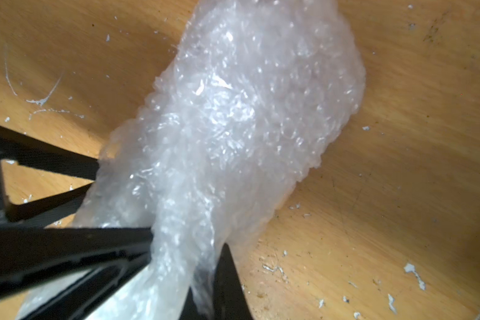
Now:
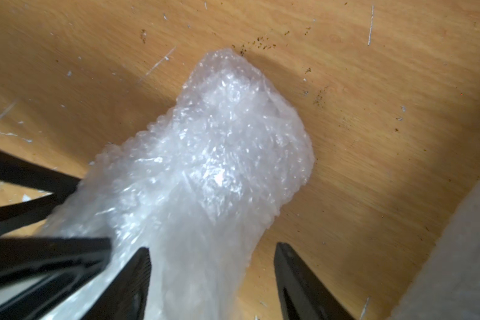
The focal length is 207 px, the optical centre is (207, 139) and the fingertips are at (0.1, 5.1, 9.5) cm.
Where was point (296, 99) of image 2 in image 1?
[397, 36]
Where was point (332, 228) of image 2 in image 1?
[446, 203]
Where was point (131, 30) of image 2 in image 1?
out of view
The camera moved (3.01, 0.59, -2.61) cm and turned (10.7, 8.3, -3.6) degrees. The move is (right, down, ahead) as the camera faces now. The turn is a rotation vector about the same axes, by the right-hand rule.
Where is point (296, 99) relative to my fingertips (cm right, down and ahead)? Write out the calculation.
Match in image 1: (397, 36)
Lens distortion: small
With the camera's turn undone = (397, 36) rotated by (-10.7, -8.3, 3.6) degrees = (343, 98)
Parallax in x = 343 - 296 = 47 px
Pixels from centre = 343 - 207 = 136 px
Depth = (focal length * move right - pixels from centre * move ahead) / parallax = (207 * 3.01 - 136 * (-2.61)) / 47 = (623.07 - (-354.96)) / 47 = 978.03 / 47 = 20.8 cm
Right of the camera ≈ 8.9 cm
Down from the camera ≈ -3.8 cm
Offset = (right, down, depth) - fingertips = (8.9, -3.8, 20.8) - (0.1, 5.1, 9.5) = (8.8, -8.9, 11.3) cm
Between the fingers? no
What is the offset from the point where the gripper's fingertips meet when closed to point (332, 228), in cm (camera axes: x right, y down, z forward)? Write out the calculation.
Match in image 1: (446, 203)
Lens distortion: small
With the camera's turn undone = (446, 203) rotated by (-10.7, -8.3, 3.6) degrees = (395, 249)
Parallax in x = 395 - 332 = 63 px
Pixels from centre = 395 - 207 = 188 px
Depth = (focal length * move right - pixels from centre * move ahead) / parallax = (207 * 3.01 - 188 * (-2.61)) / 63 = (623.07 - (-490.68)) / 63 = 1113.75 / 63 = 17.7 cm
Right of the camera ≈ 10.7 cm
Down from the camera ≈ 7.1 cm
Offset = (right, down, depth) - fingertips = (10.7, 7.1, 17.7) - (0.1, 5.1, 9.5) = (10.6, 2.0, 8.2) cm
Between the fingers? no
